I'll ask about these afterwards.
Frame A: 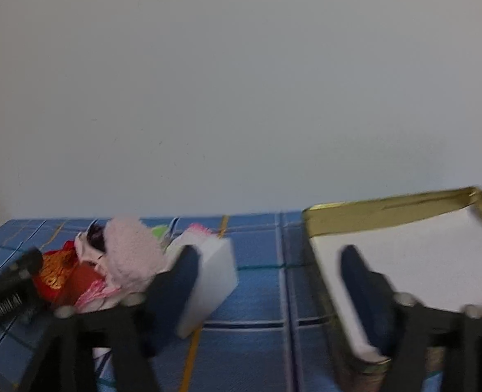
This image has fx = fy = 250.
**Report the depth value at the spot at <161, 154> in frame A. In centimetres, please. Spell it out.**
thirty-two centimetres

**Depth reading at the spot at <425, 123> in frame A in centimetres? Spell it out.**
twenty-six centimetres

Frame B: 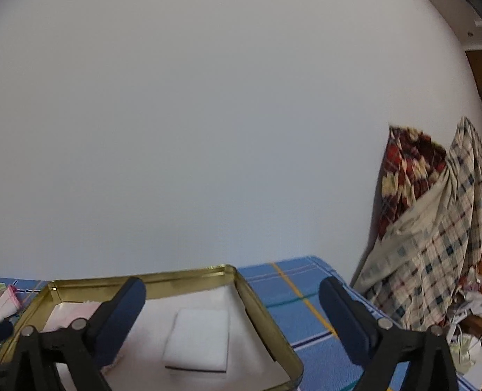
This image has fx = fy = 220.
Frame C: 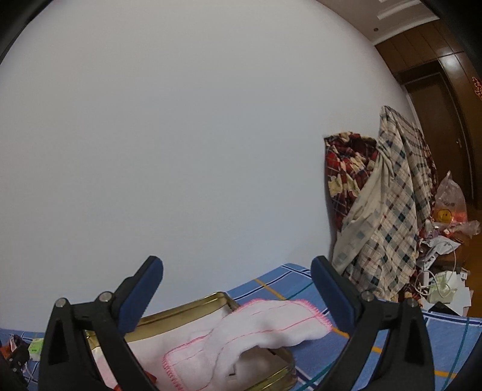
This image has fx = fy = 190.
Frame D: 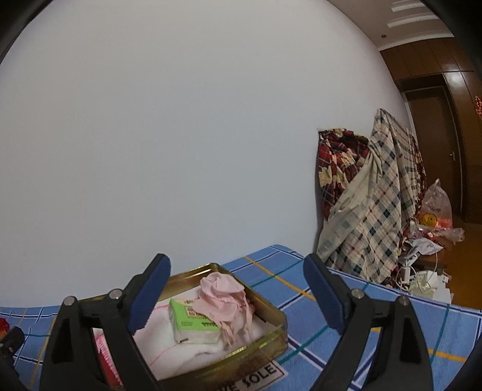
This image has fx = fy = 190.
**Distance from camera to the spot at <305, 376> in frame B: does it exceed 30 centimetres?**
no

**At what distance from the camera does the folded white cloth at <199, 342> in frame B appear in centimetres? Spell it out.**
fifteen centimetres

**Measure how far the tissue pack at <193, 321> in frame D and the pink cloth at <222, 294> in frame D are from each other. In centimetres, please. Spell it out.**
seven centimetres

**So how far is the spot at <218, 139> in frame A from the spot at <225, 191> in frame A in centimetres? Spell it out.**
seven centimetres

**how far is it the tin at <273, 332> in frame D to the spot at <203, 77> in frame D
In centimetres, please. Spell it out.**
forty-seven centimetres

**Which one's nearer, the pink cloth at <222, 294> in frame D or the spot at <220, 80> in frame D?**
the pink cloth at <222, 294> in frame D

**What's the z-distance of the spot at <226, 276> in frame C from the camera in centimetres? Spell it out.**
thirty-six centimetres

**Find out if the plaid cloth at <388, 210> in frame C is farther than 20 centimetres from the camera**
yes

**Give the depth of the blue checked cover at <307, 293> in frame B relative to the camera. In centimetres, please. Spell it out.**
twenty-seven centimetres

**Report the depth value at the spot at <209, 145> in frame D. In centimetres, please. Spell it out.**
thirty-eight centimetres

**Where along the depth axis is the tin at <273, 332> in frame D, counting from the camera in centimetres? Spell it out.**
fourteen centimetres

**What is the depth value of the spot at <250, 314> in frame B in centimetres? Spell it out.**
twenty-one centimetres

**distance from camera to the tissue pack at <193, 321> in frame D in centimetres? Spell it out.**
seventeen centimetres

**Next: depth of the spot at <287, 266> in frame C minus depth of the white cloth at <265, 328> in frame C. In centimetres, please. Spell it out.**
twenty-five centimetres

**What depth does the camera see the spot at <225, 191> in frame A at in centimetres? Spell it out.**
thirty-three centimetres

